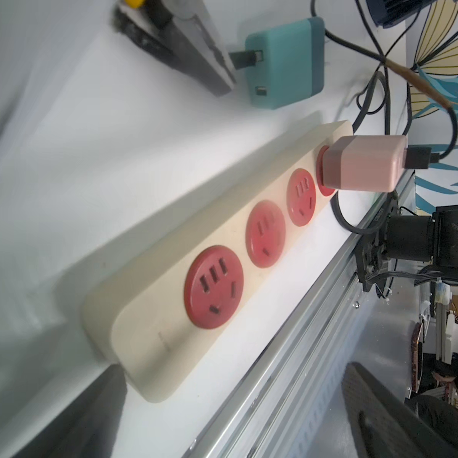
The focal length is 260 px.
Q1. Suppose the power strip stays put and the teal charger gets nudged away from it. Seen from the camera, does the teal charger slide right or left?
[A] left [B] right
A1. B

Q2. When adding a border on one side to centre the power strip, which side is left without a border, right or left?
[A] left [B] right
A2. B

Q3. A robot reported the teal charger as the less distant object compared with the power strip. Was that report accurate?
[A] yes [B] no
A3. B

Q4. Sweeping a ruler's edge bottom-to-top across the picture, which object does it meet first, the teal charger or the power strip?
[A] the power strip [B] the teal charger
A4. A

Q5. If a grayscale depth render shows close things white and distant things black, which would be whiter, the power strip or the teal charger?
[A] the power strip [B] the teal charger
A5. A

